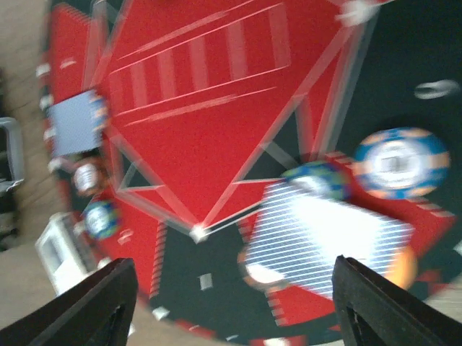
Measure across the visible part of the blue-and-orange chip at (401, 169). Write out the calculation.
Physical size ≈ 4.0 cm
Opposite edges: (395, 129), (406, 198)
Size in pixels = √((406 − 395)² + (198 − 129)²) = 70 px
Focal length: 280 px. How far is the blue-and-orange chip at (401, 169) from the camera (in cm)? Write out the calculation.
Distance = focal length × physical size / size in pixels = 280 × 4.0 / 70 = 16.0 cm
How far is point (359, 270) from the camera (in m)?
0.073
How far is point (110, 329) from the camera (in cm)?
6.1
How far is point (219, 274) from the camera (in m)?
0.245
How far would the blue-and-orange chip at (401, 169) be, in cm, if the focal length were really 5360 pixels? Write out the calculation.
Distance = focal length × physical size / size in pixels = 5360 × 4.0 / 70 = 306.3 cm
